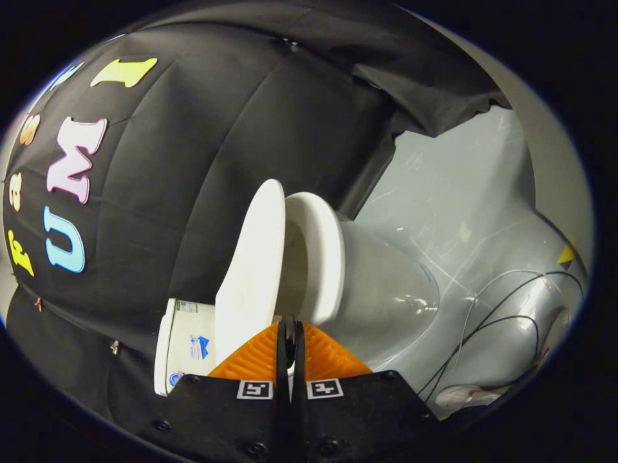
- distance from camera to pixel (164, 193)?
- ~58.5 cm
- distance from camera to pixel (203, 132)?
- ~55.1 cm
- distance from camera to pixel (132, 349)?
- ~71.4 cm
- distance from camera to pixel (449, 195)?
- ~58.0 cm
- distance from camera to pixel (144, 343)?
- ~76.8 cm
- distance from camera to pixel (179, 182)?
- ~59.3 cm
